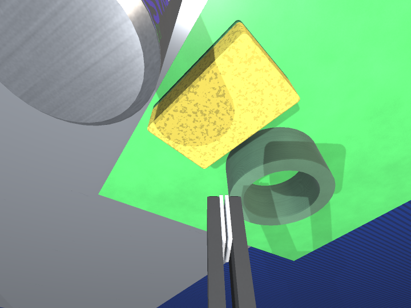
closer to camera (the sponge at 223,99 vs the can at 85,55):
can
the spot at pixel 328,269 distance from viewpoint (inches):
80.5
the spot at pixel 163,160 to the spot at pixel 328,269 straight line (inches):
89.8
the sponge at 223,99–the spot at pixel 398,229 distance (inches):
79.9
the spot at pixel 295,147 depth (from camera) (inches):
8.8
lens-to-spot at pixel 265,96 distance (inches):
7.2
the spot at pixel 196,288 range from camera (inches):
90.0
